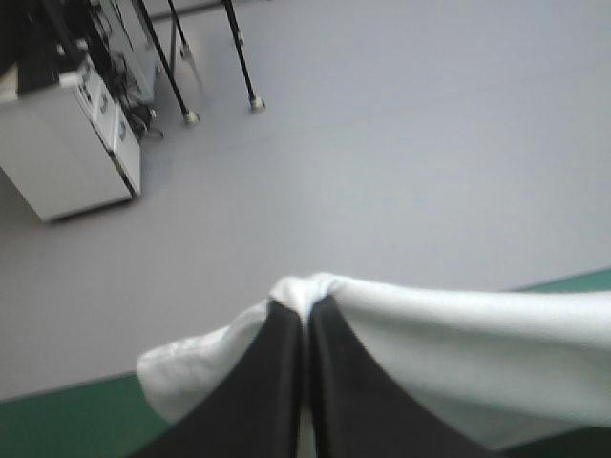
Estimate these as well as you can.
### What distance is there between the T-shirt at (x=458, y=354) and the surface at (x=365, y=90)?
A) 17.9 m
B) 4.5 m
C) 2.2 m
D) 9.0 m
C)

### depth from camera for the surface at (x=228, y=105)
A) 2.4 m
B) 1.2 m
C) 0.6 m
A)

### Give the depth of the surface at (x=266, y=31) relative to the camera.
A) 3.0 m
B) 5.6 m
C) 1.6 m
A)

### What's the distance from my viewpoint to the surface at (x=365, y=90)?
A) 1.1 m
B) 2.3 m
B)

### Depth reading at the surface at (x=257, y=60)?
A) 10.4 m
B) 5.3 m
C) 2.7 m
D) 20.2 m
C)

